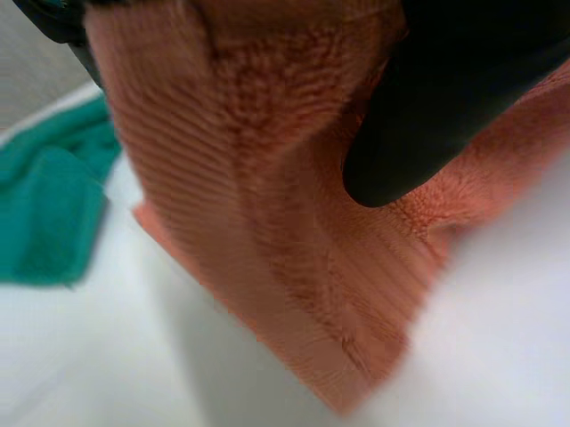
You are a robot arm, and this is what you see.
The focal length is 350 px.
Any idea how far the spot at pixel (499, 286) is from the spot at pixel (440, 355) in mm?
~47 millimetres
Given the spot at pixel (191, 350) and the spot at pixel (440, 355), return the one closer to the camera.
the spot at pixel (440, 355)
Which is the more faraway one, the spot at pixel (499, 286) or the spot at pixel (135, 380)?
the spot at pixel (135, 380)
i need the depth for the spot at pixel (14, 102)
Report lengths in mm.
~561 millimetres
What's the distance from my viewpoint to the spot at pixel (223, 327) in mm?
~220 millimetres
